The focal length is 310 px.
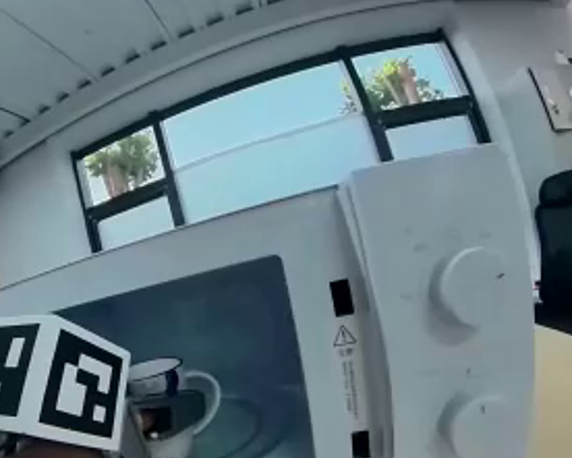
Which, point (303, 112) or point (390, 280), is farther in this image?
point (303, 112)

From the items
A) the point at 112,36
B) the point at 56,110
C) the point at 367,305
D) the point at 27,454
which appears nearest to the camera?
the point at 27,454

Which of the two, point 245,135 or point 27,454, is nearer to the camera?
point 27,454

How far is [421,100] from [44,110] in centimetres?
317.7

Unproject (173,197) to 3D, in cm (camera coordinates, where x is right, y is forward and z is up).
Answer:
(-92.6, 258.8, 29.3)

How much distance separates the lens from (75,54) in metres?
1.975

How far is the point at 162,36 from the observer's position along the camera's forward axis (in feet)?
7.403

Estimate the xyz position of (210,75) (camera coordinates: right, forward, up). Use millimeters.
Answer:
(-541, 2546, 1277)

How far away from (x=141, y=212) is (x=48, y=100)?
1.322m

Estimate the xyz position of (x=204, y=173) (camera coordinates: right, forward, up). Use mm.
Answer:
(-658, 2635, 486)

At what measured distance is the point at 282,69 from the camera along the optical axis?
2.723m

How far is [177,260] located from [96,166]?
3064mm

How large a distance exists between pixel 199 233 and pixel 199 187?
2.521 metres

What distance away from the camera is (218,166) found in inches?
103.87

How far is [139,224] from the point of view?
8.529ft

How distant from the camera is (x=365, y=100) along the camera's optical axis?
2.664m

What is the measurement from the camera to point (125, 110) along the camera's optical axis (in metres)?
2.505

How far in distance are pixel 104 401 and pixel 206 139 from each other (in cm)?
274.1

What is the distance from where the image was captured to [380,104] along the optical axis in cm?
267.2

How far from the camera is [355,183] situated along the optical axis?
0.182m

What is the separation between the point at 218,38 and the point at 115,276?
263.0 cm

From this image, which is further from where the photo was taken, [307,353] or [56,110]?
[56,110]

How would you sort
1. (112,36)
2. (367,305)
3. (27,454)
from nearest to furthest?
1. (27,454)
2. (367,305)
3. (112,36)
